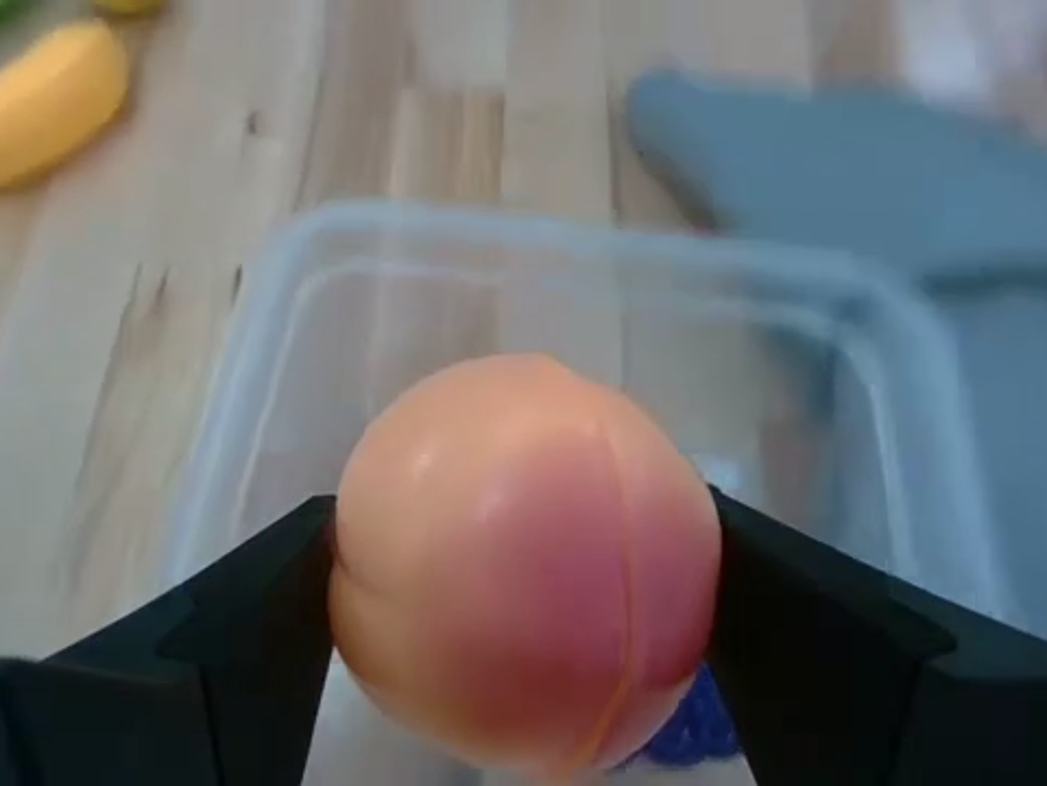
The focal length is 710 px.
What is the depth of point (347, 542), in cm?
8.4
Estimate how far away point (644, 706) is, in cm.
7.9
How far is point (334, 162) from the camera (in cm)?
28.0
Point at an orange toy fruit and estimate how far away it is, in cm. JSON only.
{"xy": [524, 597], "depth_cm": 7.5}
